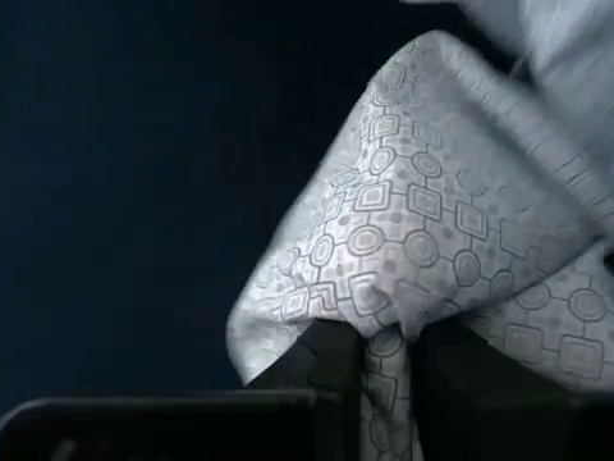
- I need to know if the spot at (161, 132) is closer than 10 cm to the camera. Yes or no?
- No
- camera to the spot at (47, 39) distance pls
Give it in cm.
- About 16.1 cm.
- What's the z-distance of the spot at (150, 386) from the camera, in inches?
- I'd estimate 8.7 in.
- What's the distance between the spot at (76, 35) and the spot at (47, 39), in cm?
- Best guess: 0.9 cm.
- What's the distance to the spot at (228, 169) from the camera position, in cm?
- The depth is 20.7 cm.
